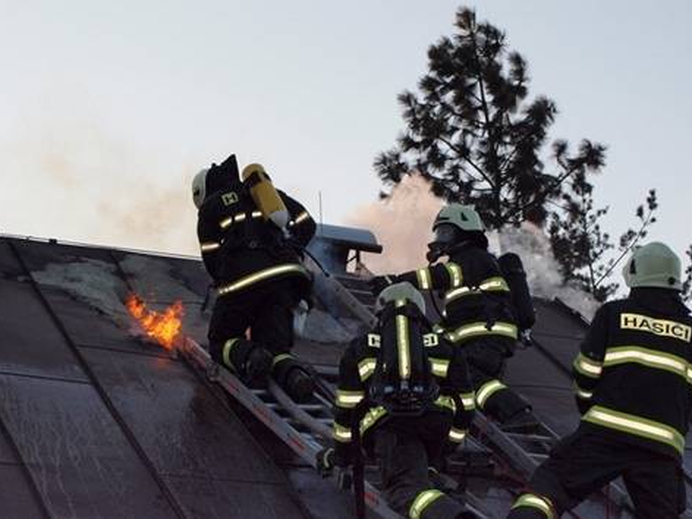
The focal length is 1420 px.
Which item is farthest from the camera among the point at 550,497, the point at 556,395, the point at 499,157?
the point at 499,157

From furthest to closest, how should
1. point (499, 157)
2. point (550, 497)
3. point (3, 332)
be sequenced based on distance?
point (499, 157)
point (3, 332)
point (550, 497)

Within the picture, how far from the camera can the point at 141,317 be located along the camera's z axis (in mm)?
10766

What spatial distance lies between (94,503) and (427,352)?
1976 mm

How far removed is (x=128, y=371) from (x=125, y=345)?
543mm

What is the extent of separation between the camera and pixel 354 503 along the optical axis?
8589 mm

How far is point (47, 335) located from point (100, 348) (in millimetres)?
373

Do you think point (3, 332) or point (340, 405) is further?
point (3, 332)

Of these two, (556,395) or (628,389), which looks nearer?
(628,389)

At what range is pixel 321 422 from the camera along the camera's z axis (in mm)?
8913

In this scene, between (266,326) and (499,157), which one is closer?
(266,326)

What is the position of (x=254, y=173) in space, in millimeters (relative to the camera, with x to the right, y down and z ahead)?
(-649, -607, 10043)

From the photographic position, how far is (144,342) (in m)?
10.3

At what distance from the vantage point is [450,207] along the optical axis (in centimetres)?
1003

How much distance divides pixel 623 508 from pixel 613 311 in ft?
8.19

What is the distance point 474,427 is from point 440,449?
5.88 ft

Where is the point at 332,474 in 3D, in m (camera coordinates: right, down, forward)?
(-0.08, 1.25, 8.26)

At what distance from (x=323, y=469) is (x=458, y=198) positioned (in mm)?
14848

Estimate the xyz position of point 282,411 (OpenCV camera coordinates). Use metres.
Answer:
(-0.42, 1.00, 9.38)

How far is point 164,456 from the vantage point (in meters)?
8.38

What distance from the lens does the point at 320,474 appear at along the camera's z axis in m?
8.30

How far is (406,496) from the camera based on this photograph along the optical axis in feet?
24.8

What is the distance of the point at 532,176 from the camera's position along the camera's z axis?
75.1ft
